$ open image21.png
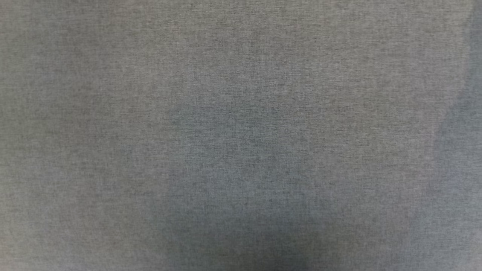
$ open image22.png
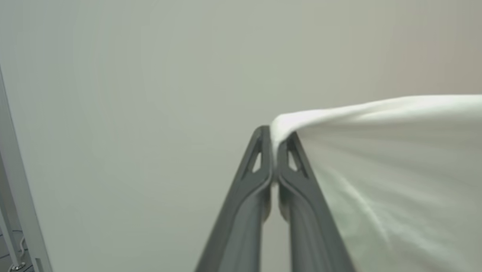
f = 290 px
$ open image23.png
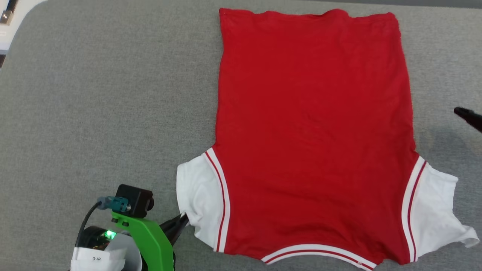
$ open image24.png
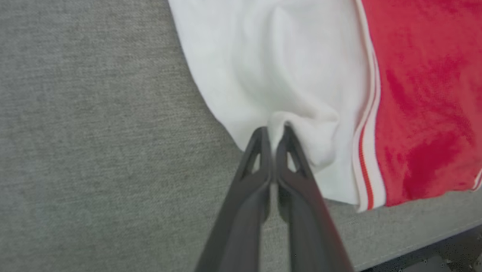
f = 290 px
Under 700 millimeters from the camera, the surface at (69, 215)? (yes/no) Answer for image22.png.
Yes
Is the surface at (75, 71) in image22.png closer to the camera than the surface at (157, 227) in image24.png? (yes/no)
No
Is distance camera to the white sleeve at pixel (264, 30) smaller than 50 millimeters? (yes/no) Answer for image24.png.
No
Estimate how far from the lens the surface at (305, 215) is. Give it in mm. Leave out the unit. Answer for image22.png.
71
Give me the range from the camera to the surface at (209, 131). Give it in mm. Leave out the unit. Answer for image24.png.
133
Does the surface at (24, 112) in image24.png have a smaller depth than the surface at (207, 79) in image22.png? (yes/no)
Yes
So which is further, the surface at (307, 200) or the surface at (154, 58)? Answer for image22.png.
surface at (154, 58)
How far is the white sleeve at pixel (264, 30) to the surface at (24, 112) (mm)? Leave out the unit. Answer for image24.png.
101
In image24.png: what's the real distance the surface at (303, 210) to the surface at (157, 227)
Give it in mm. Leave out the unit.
86
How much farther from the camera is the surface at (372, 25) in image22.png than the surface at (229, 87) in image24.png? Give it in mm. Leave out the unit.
106
